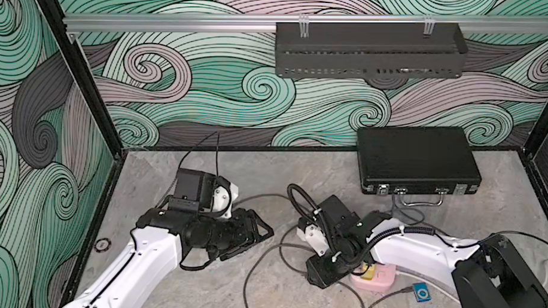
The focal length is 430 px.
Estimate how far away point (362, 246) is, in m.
0.697
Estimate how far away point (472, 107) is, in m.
1.166
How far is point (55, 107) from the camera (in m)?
0.982
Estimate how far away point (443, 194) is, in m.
1.106
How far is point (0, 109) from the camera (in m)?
0.805
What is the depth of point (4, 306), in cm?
81.8
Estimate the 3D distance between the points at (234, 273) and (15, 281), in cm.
42.9
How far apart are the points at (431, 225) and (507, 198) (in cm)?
23.1
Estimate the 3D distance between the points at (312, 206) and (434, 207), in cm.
45.4
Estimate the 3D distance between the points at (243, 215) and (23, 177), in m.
0.474
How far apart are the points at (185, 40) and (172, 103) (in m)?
0.186
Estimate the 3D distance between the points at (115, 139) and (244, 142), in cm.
36.3
